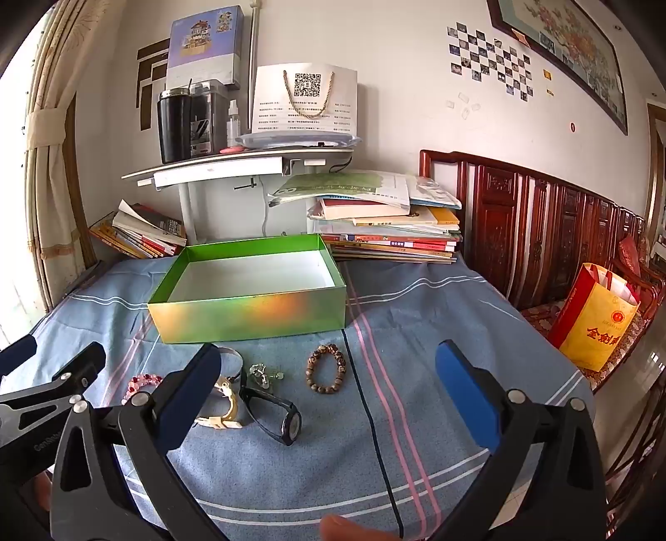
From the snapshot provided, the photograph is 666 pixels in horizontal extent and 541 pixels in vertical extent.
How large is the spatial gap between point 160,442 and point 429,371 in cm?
30.2

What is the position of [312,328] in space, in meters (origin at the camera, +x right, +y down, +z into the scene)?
(-0.024, 0.081, 0.351)

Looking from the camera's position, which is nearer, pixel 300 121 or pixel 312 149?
pixel 312 149

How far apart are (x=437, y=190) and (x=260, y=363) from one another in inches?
18.67

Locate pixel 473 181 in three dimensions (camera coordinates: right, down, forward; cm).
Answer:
(48.0, -29.5, 71.8)

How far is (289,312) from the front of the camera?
32.9 cm

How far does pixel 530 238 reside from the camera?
812 mm

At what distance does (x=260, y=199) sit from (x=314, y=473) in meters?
0.67

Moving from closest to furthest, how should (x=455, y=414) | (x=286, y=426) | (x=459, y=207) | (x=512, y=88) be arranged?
(x=286, y=426), (x=455, y=414), (x=459, y=207), (x=512, y=88)

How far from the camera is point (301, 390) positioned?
268 mm

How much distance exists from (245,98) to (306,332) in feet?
2.02

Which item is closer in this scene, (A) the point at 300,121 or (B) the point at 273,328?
(B) the point at 273,328

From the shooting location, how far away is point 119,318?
13.71 inches

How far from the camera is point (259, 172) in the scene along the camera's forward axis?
0.39 m

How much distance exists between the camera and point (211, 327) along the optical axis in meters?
0.32

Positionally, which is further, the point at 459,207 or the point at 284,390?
the point at 459,207

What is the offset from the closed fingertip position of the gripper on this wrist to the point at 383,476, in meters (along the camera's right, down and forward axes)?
(0.048, 0.150, 0.043)

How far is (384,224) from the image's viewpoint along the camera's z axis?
1.599 feet

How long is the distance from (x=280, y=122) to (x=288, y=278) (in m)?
0.35

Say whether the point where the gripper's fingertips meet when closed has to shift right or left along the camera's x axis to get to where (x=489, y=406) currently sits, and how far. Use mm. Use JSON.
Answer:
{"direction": "right", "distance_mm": 49}

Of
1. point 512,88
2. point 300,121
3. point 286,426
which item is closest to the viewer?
point 286,426

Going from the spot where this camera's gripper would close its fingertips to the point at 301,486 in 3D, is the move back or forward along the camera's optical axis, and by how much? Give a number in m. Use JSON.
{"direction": "forward", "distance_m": 0.036}

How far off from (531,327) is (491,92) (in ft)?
2.58

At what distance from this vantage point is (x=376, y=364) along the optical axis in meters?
0.30

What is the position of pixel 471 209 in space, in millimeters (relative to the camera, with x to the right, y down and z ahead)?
(479, -205, 752)

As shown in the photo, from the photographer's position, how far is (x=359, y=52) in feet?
1.72

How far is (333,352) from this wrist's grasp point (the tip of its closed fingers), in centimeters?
20.1
